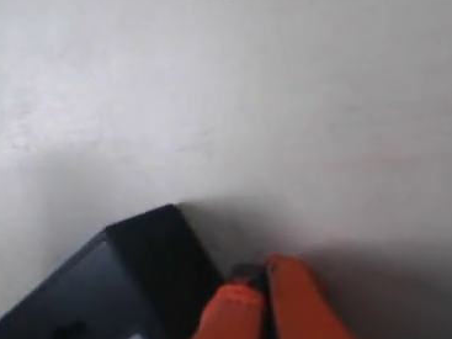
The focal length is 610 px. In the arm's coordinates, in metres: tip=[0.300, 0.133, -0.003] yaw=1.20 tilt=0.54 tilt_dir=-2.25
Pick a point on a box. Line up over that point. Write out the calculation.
Box: pixel (99, 322)
Spot straight below the gripper: (304, 288)
Offset right in the picture ≈ -0.028 m
Offset up in the picture ≈ -0.001 m
Picture right, in the arm's axes = (cos(yaw), sin(yaw)) = (cos(1.20), sin(1.20)) = (0.362, 0.932)
Picture up, in the arm's axes = (-sin(yaw), cos(yaw)) = (-0.932, 0.362)
Move = offset right · picture right + offset up · picture up = -0.028 · (0.362, 0.932) + (-0.001) · (-0.932, 0.362) = (-0.009, -0.026) m
Target = tip + move = (0.300, 0.133) + (-0.009, -0.026) = (0.291, 0.107) m
Length of the move = √((-0.009)² + (-0.026)²) = 0.028 m
Lined up to begin with (within 0.02 m)? 0.028 ≥ 0.02, so no
